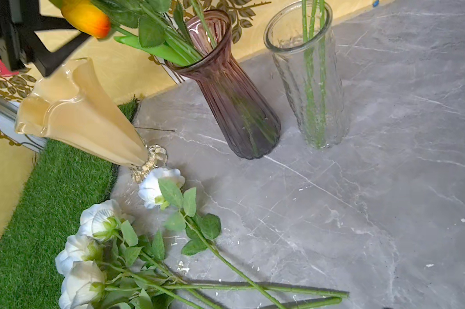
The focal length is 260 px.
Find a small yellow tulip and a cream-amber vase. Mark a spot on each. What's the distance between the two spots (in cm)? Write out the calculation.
Small yellow tulip: at (86, 18), depth ≈ 24.9 cm
Cream-amber vase: at (77, 115), depth ≈ 38.9 cm
Offset in the image plane ≈ 11.3 cm
Depth offset = 38.9 - 24.9 = 14.0 cm
Total distance = √(offset in the image plane² + depth offset²) = √(11.3² + 14.0²) = 18.0 cm
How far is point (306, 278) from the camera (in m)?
0.358
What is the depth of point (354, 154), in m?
0.410
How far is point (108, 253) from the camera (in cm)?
50.0
